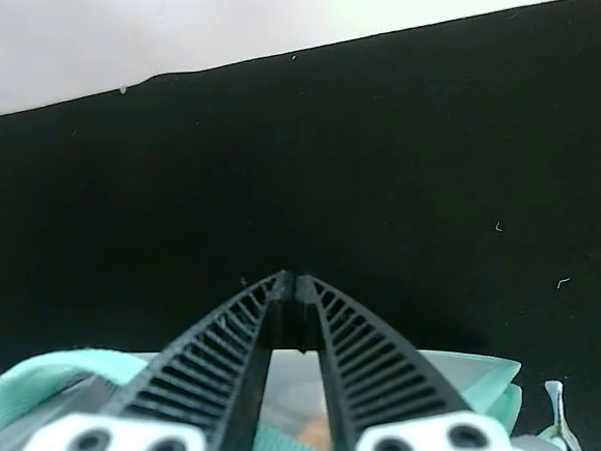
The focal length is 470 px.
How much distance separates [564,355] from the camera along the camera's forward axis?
0.272 m

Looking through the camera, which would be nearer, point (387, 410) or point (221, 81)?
point (387, 410)

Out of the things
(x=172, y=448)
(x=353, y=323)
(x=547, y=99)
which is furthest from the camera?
(x=547, y=99)

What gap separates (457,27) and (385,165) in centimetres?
11.6

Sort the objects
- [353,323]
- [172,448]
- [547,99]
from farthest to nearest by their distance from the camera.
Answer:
[547,99] → [353,323] → [172,448]

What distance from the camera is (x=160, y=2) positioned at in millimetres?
360

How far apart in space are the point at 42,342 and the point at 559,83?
0.464 m

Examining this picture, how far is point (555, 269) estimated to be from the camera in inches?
11.31

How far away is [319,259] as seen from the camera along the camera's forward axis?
0.353 metres

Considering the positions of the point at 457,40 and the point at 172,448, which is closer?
the point at 172,448

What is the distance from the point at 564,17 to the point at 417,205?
0.163 meters

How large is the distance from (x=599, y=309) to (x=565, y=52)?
17.2 cm

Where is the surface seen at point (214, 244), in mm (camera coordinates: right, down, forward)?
(-71, 15, 390)

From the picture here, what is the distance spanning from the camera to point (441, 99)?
34.2 centimetres

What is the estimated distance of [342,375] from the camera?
97mm

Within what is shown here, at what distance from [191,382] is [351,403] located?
3.2 cm

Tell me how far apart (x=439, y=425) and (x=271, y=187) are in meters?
0.318

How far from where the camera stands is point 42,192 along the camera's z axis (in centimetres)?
47.1

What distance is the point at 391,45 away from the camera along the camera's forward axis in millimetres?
366

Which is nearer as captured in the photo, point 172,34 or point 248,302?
point 248,302

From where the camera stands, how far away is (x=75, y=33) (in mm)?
390

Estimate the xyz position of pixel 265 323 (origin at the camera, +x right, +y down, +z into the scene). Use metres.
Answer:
(-0.009, 0.025, 0.122)

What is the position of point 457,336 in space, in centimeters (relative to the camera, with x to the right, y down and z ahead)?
(9.9, 7.0, 29.9)
